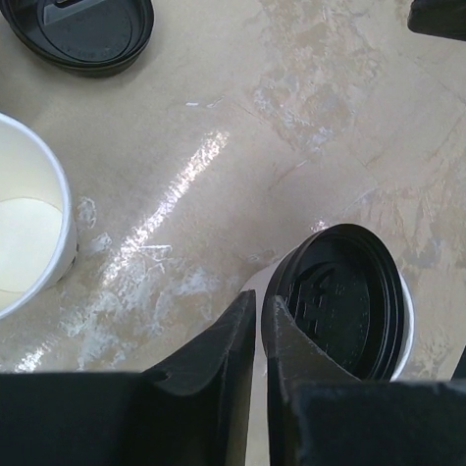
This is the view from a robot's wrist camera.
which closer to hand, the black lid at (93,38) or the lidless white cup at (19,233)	The lidless white cup
